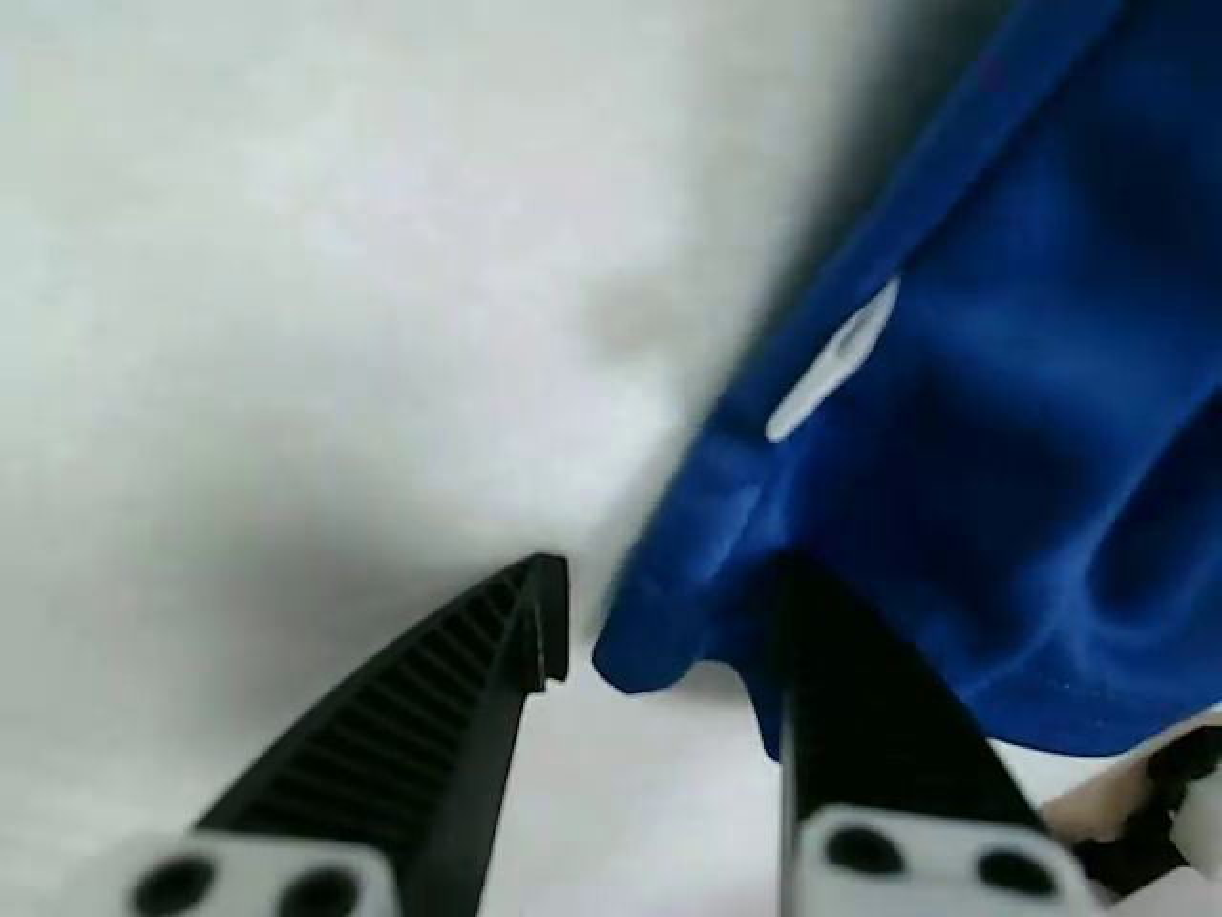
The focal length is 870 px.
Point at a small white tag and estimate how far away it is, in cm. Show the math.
Location: (850, 344)
Edges: (774, 441), (898, 286)
Apparent size = √((898 - 774)² + (441 - 286)²) = 198 px
Real size ≈ 2.4 cm
Distance = focal length · real size / apparent size = 870 · 2.4 / 198 = 10.5 cm
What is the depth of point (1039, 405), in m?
0.112
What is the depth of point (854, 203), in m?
0.100
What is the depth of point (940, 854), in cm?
7.4
